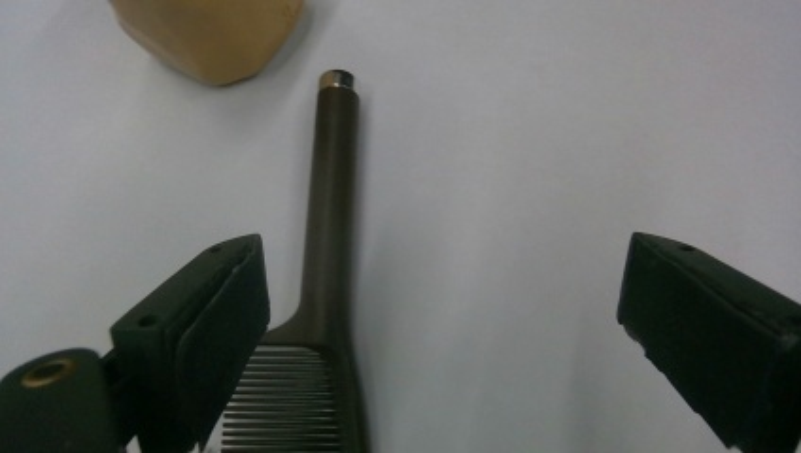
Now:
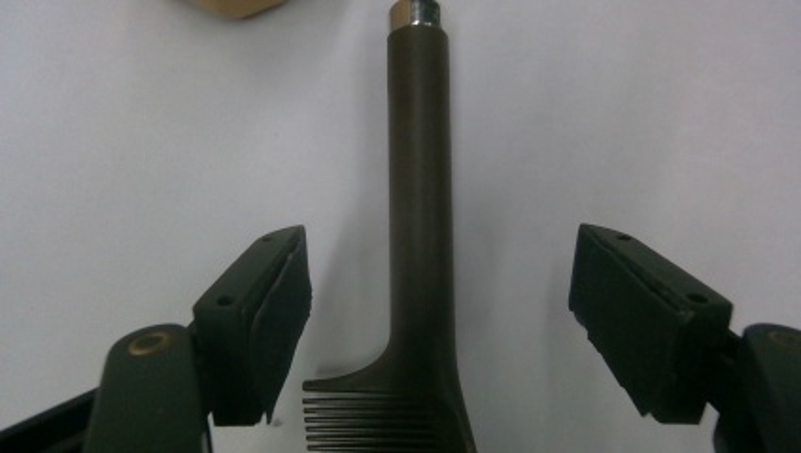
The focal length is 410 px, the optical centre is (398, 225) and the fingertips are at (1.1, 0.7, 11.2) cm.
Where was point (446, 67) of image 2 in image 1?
[357, 116]
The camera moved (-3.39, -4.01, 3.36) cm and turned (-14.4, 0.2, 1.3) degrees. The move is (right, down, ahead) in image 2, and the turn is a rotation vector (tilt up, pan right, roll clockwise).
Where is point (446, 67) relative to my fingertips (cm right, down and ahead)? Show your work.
Same point in image 1: (357, 116)
Lens distortion: small
Without the rotation = (357, 116) rotated by (14.4, -0.2, -1.3) degrees = (347, -4)
Parallax in x = 347 - 446 = -99 px
Pixels from centre = 347 - 398 = -51 px
Depth = (focal length * move right - pixels from centre * move ahead) / parallax = (410 * (-3.39) - (-51) * 3.36) / (-99) = (-1389.9 - (-171.36)) / (-99) = -1218.54 / (-99) = 12.3 cm
Right of the camera = (x - centre x) * depth / focal length = (446 - 398) * 12.3 / 410 = 1.4 cm
Down from the camera = (y - centre y) * depth / focal length = (67 - 225) * 12.3 / 410 = -4.7 cm
Offset = (right, down, depth) - fingertips = (1.4, -4.7, 12.3) - (1.1, 0.7, 11.2) = (0.3, -5.4, 1.1) cm
Between the fingers? no
